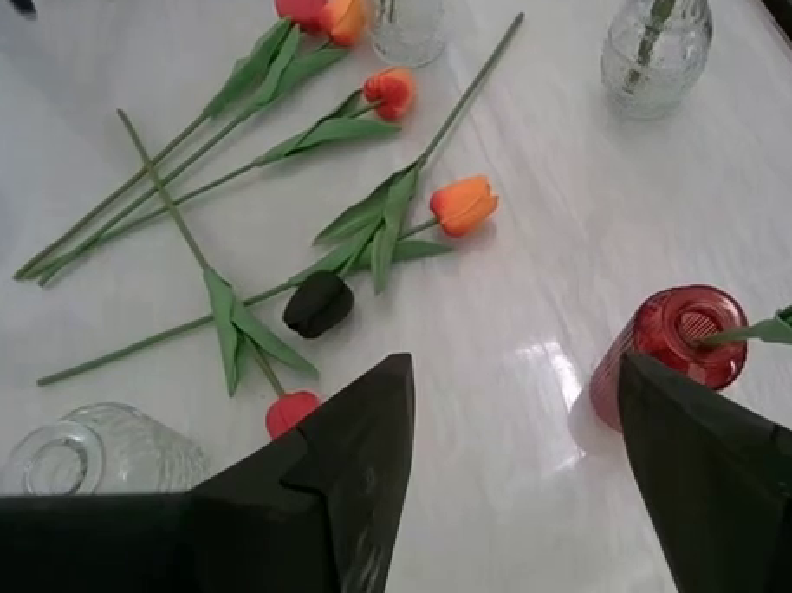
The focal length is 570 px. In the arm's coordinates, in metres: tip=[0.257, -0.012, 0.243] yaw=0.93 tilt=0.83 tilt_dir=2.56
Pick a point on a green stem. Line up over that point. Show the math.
Green stem: pixel (201, 118)
Where the gripper would land: (510, 503)
Gap right in the picture: about -0.235 m
Gap up in the picture: about 0.282 m
Picture right, in the arm's axes = (cos(yaw), sin(yaw)) = (cos(0.93), sin(0.93)) = (0.598, 0.802)
Picture up, in the arm's axes = (-sin(yaw), cos(yaw)) = (-0.802, 0.598)
Move = gap right * picture right + gap up * picture up = -0.235 * (0.598, 0.802) + 0.282 * (-0.802, 0.598) = (-0.367, -0.020) m
Target = tip + move = (0.257, -0.012) + (-0.367, -0.020) = (-0.110, -0.032) m
Length of the move = sqrt((-0.367)^2 + (-0.020)^2) = 0.368 m
Lined up to begin with (within 0.02 m)? 0.368 >= 0.02, so no
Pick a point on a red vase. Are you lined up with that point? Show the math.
Red vase: pixel (683, 314)
Where the gripper would land: (510, 503)
Gap right in the picture: about 0.075 m
Gap up in the picture: about 0.065 m
Picture right, in the arm's axes = (cos(yaw), sin(yaw)) = (cos(0.93), sin(0.93)) = (0.598, 0.802)
Picture up, in the arm's axes = (-sin(yaw), cos(yaw)) = (-0.802, 0.598)
Move = gap right * picture right + gap up * picture up = 0.075 * (0.598, 0.802) + 0.065 * (-0.802, 0.598) = (-0.007, 0.099) m
Target = tip + move = (0.257, -0.012) + (-0.007, 0.099) = (0.250, 0.087) m
Length of the move = sqrt((-0.007)^2 + 0.099^2) = 0.099 m
Lined up (within 0.02 m)? 0.099 >= 0.02, so no
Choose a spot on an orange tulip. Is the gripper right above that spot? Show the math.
Orange tulip: pixel (463, 203)
Where the gripper would land: (510, 503)
Gap right in the picture: about -0.026 m
Gap up in the picture: about 0.182 m
Picture right, in the arm's axes = (cos(yaw), sin(yaw)) = (cos(0.93), sin(0.93)) = (0.598, 0.802)
Picture up, in the arm's axes = (-sin(yaw), cos(yaw)) = (-0.802, 0.598)
Move = gap right * picture right + gap up * picture up = -0.026 * (0.598, 0.802) + 0.182 * (-0.802, 0.598) = (-0.162, 0.088) m
Target = tip + move = (0.257, -0.012) + (-0.162, 0.088) = (0.095, 0.076) m
Length of the move = sqrt((-0.162)^2 + 0.088^2) = 0.184 m
Lined up (within 0.02 m)? 0.184 >= 0.02, so no
